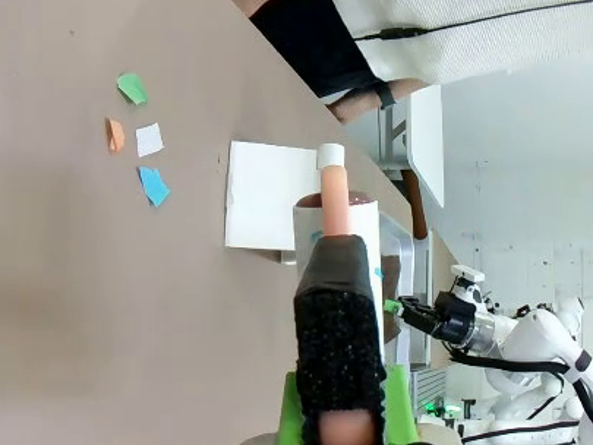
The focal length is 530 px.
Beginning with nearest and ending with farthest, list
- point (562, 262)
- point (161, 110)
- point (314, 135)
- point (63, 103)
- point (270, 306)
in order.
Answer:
point (63, 103), point (161, 110), point (270, 306), point (314, 135), point (562, 262)

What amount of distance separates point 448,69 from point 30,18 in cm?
64.5

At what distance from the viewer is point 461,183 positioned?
4.503m

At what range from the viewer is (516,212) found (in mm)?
4203

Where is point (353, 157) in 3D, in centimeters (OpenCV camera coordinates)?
(9.2, -10.7, 85.3)

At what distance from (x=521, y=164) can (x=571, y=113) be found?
856 mm

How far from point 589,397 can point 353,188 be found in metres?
0.555

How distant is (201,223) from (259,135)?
0.150m

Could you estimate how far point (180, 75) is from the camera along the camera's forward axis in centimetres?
42.6

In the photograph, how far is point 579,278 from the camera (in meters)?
3.799

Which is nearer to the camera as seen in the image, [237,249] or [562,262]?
[237,249]

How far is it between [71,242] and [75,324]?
0.051 m

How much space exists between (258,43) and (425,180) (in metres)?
1.110

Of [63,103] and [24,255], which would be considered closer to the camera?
[24,255]

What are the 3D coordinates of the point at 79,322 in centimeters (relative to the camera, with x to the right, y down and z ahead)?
(-13.9, 6.1, 31.4)

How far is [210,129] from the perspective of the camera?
0.467m

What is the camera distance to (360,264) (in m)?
0.124

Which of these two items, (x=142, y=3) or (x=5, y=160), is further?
(x=142, y=3)

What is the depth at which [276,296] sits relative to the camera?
573 millimetres

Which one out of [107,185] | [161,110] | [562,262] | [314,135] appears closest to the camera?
[107,185]

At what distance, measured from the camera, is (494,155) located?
14.098 feet

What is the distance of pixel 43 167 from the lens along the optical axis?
293mm

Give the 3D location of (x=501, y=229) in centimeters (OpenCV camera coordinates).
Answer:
(172.4, 3.7, 423.0)
